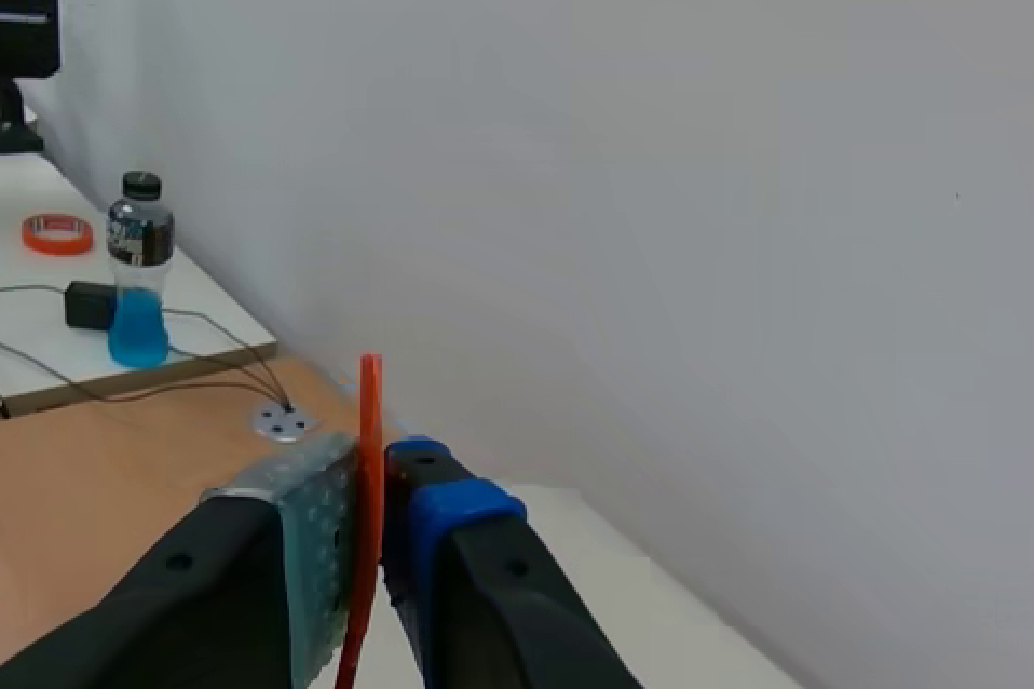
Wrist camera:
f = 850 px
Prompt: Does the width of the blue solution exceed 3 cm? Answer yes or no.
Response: yes

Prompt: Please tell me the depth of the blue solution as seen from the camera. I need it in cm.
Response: 97.8

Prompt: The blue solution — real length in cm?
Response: 9.3

